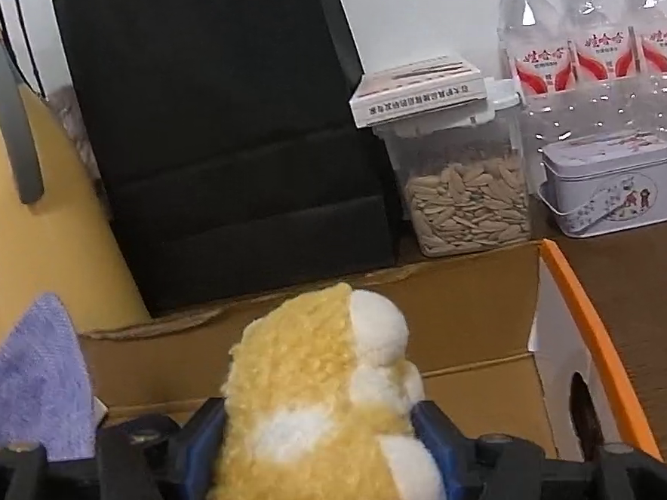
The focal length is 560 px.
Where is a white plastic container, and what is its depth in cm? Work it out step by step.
Pixel: (456, 158)
Edge pixels: (403, 199), (522, 153)
Apparent span = √((522 - 403)² + (199 - 153)²) = 128 px
Physical span ≈ 10.2 cm
Depth = focal length · physical span / apparent span = 560 · 10.2 / 128 = 44.6 cm
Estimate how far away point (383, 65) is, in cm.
51.6
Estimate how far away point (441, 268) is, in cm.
28.6
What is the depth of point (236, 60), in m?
0.431
